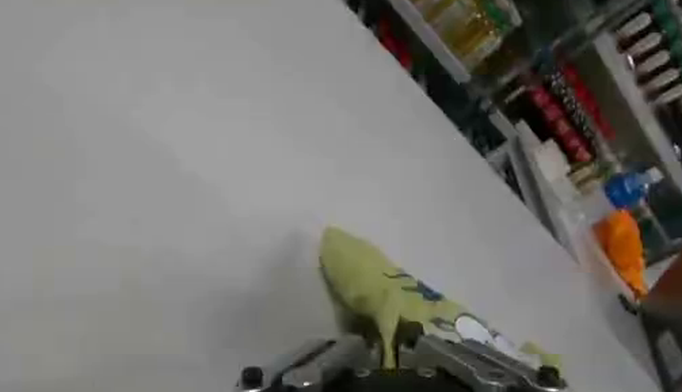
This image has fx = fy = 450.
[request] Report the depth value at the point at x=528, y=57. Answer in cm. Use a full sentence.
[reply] The z-distance from the camera to the point at x=528, y=57 is 120.9 cm.
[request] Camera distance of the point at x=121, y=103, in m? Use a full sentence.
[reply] Relative to the camera, the point at x=121, y=103 sits at a depth of 0.215 m.
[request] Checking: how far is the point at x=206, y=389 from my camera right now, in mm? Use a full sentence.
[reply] Relative to the camera, the point at x=206, y=389 sits at a depth of 167 mm.
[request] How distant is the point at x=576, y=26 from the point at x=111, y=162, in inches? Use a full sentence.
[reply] A straight line from the point at x=111, y=162 to the point at x=576, y=26 would be 48.9 in long.
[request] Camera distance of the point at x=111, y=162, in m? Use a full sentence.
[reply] The estimated depth of the point at x=111, y=162 from the camera is 0.193 m.
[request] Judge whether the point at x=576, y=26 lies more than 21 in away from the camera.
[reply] yes
